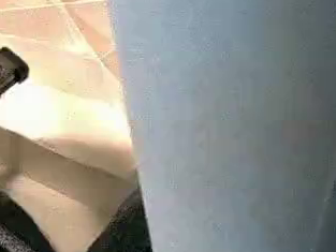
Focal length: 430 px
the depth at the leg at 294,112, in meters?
0.042 meters.
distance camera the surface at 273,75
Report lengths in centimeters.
4.1 centimeters.
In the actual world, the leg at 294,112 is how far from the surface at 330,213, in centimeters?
1.4 centimeters.
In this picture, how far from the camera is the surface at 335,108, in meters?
0.041 meters.
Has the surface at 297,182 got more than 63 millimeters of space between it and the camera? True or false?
False.
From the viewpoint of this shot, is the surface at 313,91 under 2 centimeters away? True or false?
False.
